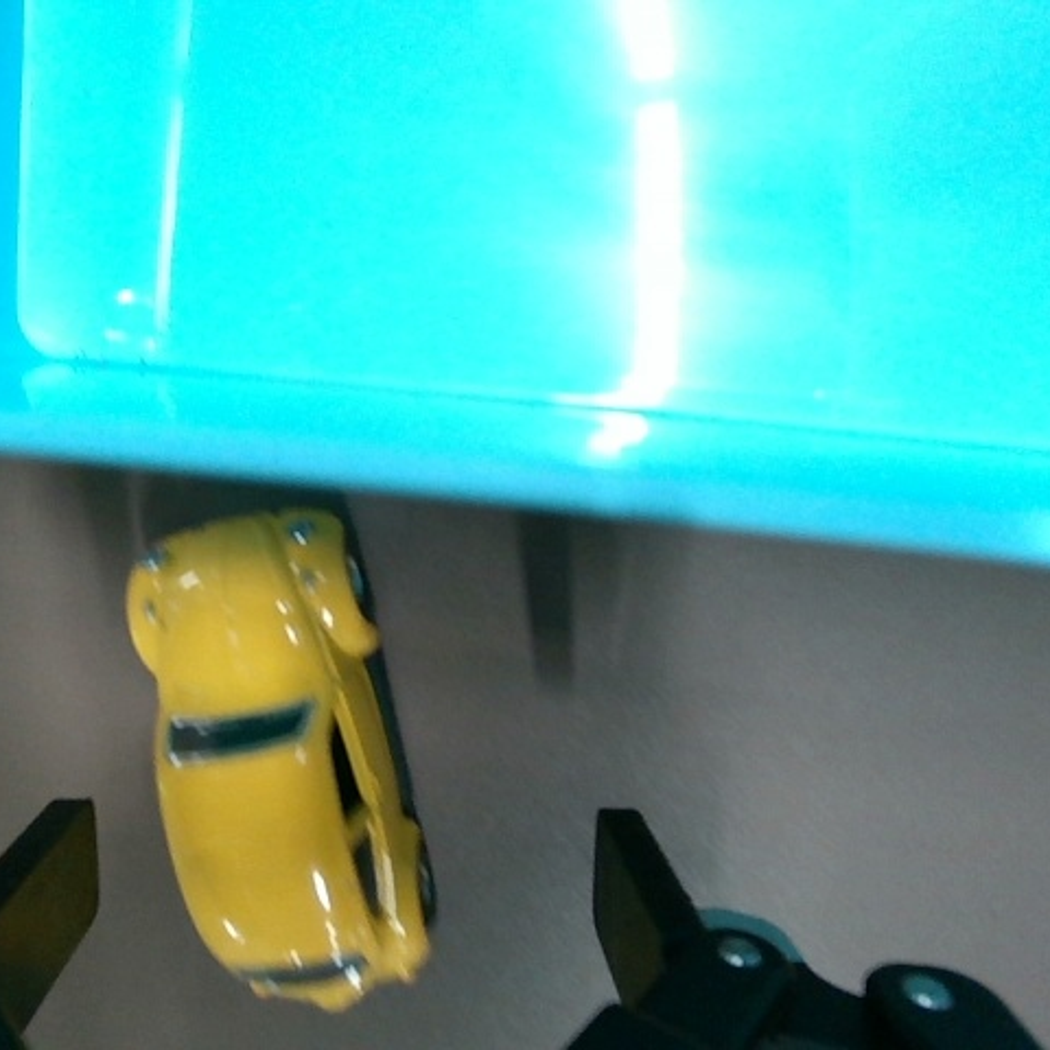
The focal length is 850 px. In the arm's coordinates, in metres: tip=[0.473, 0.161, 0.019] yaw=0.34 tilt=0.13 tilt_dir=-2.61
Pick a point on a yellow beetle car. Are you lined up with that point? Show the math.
Yellow beetle car: at (281, 747)
Spot straight below the gripper: (347, 854)
Gap right in the image ~ -0.012 m
Gap up in the image ~ 0.023 m
Image right, in the arm's axes = (cos(yaw), sin(yaw)) = (cos(0.34), sin(0.34)) = (0.943, 0.333)
Image up, in the arm's axes = (-sin(yaw), cos(yaw)) = (-0.333, 0.943)
Move = gap right * image right + gap up * image up = -0.012 * (0.943, 0.333) + 0.023 * (-0.333, 0.943) = (-0.019, 0.018) m
Target = tip + move = (0.473, 0.161) + (-0.019, 0.018) = (0.454, 0.179) m
Length of the move = sqrt((-0.019)**2 + 0.018**2) = 0.026 m
Lined up (within 0.02 m)? 0.026 >= 0.02, so no
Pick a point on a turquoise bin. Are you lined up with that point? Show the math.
Turquoise bin: at (569, 436)
Spot straight below the gripper: (347, 854)
Gap right in the image ~ 0.042 m
Gap up in the image ~ 0.081 m
Image right, in the arm's axes = (cos(yaw), sin(yaw)) = (cos(0.34), sin(0.34)) = (0.943, 0.333)
Image up, in the arm's axes = (-sin(yaw), cos(yaw)) = (-0.333, 0.943)
Move = gap right * image right + gap up * image up = 0.042 * (0.943, 0.333) + 0.081 * (-0.333, 0.943) = (0.013, 0.090) m
Target = tip + move = (0.473, 0.161) + (0.013, 0.090) = (0.486, 0.251) m
Length of the move = sqrt(0.013**2 + 0.090**2) = 0.091 m
Lined up (within 0.02 m)? 0.091 >= 0.02, so no
